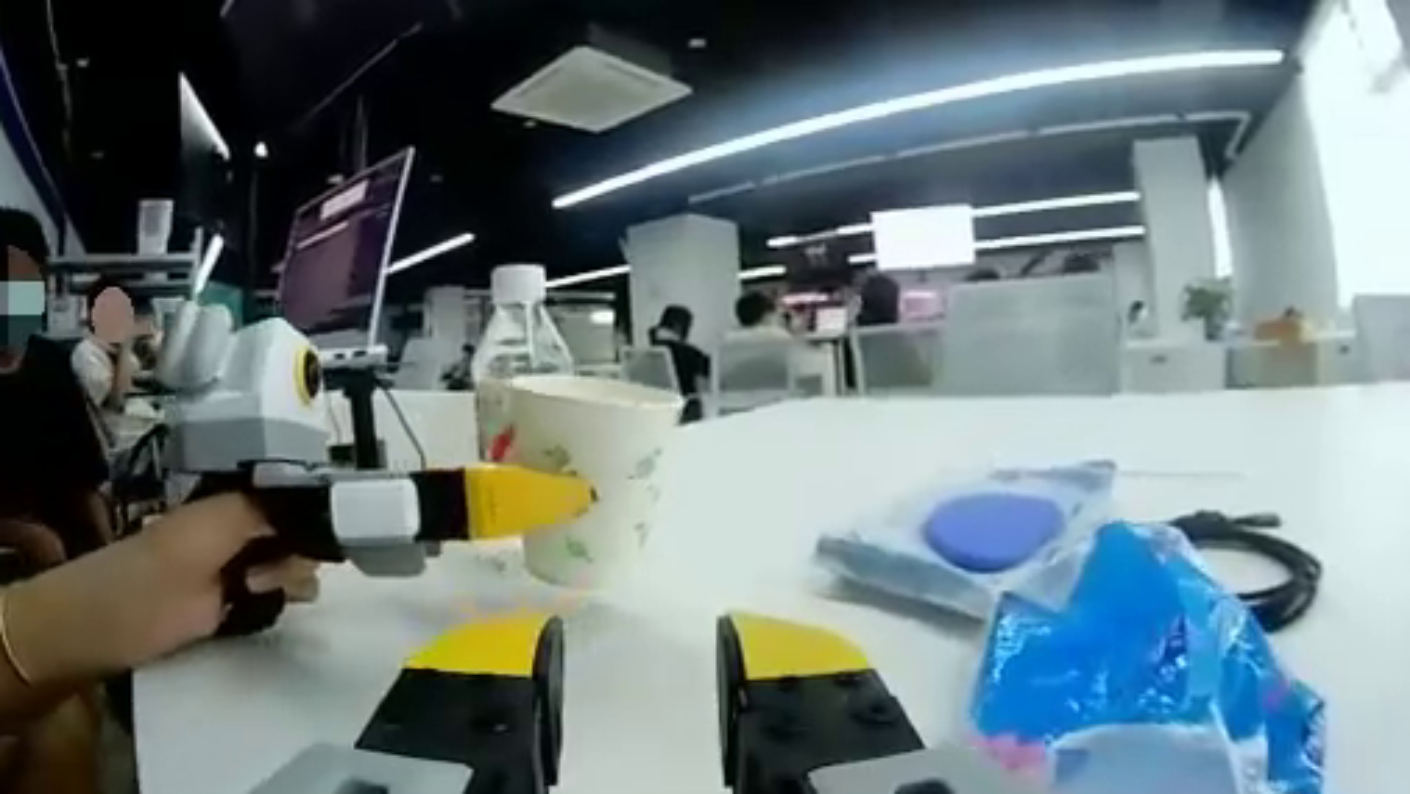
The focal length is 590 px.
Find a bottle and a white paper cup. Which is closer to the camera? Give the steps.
Bottle: pixel (516, 344), depth ≈ 32.7 cm
White paper cup: pixel (606, 430), depth ≈ 22.6 cm
Comparison: 22.6 < 32.7
Closer to the camera: white paper cup
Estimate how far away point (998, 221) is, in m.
4.441
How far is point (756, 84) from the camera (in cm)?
369.2
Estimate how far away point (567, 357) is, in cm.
34.3
